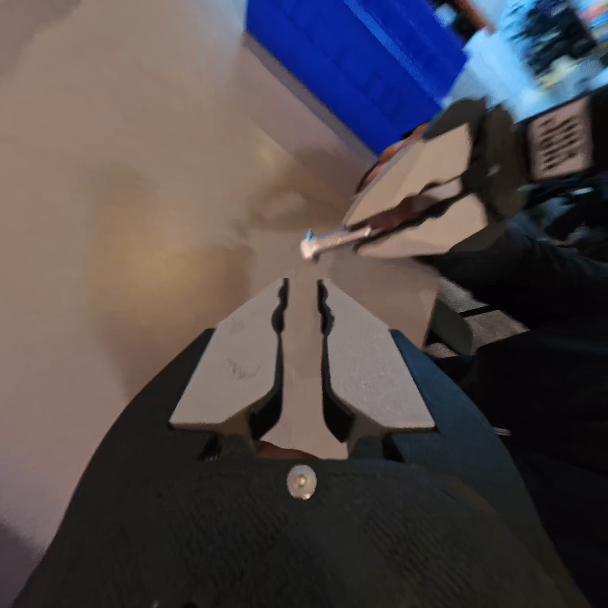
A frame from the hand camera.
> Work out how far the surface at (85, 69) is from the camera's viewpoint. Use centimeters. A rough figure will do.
23 cm
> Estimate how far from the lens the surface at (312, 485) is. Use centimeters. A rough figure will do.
5 cm
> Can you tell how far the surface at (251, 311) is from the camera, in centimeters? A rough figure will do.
10 cm
